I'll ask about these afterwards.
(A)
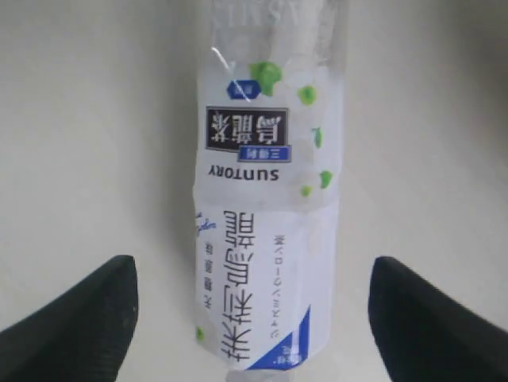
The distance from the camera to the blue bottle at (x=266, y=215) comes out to 142 millimeters.
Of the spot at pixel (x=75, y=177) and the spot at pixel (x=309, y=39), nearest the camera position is the spot at pixel (x=309, y=39).
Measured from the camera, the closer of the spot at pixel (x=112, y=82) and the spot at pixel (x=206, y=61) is the spot at pixel (x=206, y=61).
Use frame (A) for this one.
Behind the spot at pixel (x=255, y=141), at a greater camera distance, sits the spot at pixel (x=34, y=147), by 66 millimeters.
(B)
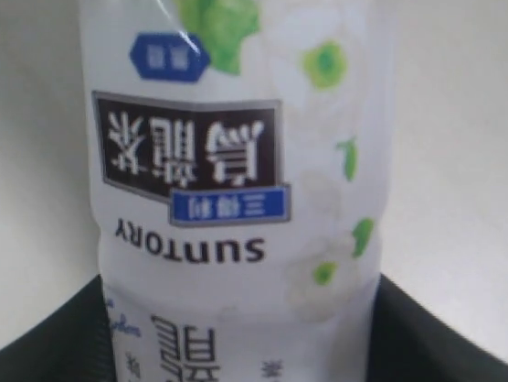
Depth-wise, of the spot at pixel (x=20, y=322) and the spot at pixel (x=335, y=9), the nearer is the spot at pixel (x=335, y=9).
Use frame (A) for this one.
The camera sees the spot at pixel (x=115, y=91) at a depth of 202 millimeters.
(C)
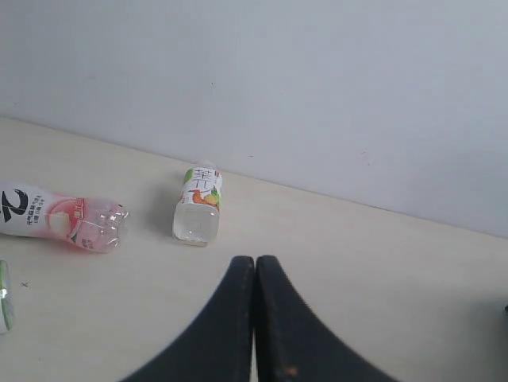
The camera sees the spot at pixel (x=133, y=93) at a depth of 738 millimeters.
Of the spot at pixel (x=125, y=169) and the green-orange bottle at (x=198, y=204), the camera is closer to the green-orange bottle at (x=198, y=204).
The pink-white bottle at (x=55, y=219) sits 483 millimeters from the camera.
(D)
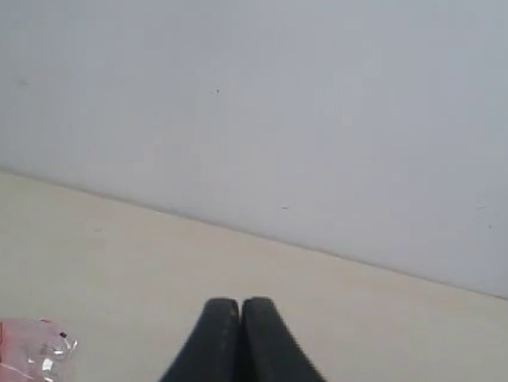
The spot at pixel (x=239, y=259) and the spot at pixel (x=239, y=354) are 543 millimeters apart.
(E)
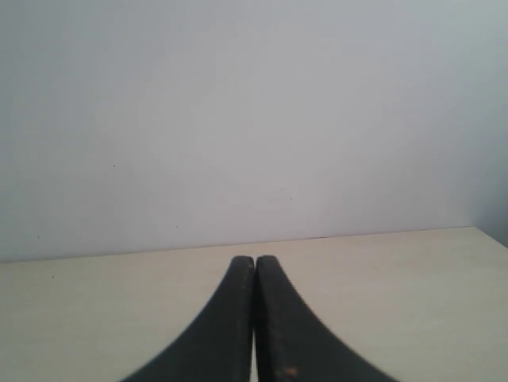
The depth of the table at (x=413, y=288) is 554 millimeters.
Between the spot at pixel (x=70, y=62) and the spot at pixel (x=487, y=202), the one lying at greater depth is the spot at pixel (x=487, y=202).
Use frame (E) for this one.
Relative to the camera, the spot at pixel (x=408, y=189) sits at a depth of 703 millimeters.
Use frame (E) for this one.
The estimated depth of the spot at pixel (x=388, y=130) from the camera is 668 millimeters.
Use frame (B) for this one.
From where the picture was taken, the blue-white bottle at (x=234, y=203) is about 74 millimeters away.
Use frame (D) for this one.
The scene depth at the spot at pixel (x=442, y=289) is 637 millimeters.
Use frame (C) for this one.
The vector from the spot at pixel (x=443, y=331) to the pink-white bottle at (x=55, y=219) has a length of 496 millimeters.
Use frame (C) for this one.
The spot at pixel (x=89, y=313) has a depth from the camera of 428 millimeters.
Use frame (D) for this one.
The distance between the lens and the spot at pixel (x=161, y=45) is 602 millimeters.
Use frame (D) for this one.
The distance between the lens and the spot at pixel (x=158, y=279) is 595 millimeters.
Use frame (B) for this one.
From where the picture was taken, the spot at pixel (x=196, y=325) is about 81 millimeters away.
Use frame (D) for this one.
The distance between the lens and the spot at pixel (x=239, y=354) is 98 millimeters.
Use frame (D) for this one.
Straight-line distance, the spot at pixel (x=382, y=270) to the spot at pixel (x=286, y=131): 189 millimeters.
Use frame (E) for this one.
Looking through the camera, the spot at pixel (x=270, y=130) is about 661 millimeters away.
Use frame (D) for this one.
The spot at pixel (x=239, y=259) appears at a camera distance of 638 millimeters.
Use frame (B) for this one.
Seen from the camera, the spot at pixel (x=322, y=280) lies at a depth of 83 millimeters.
